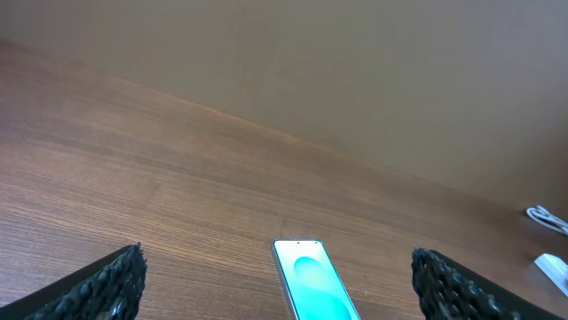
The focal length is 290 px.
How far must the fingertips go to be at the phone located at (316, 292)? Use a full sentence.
The Euclidean distance from the gripper fingertips to the phone located at (316, 292) is 23.0 cm.
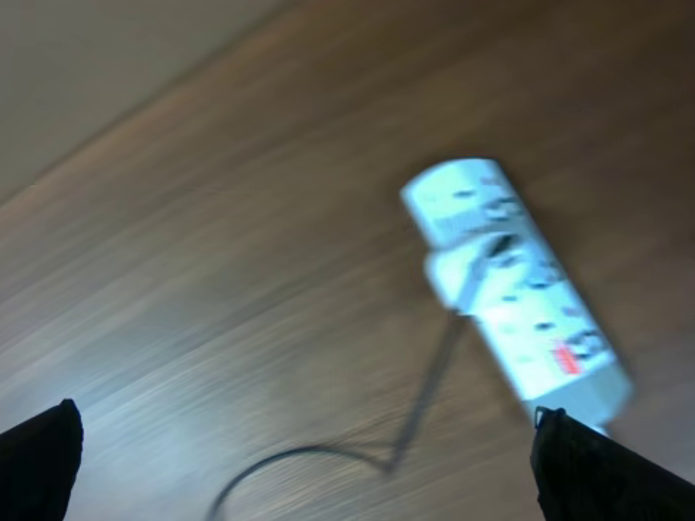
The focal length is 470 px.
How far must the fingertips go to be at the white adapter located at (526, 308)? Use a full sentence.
The Euclidean distance from the gripper fingertips to the white adapter located at (526, 308) is 27.8 cm.
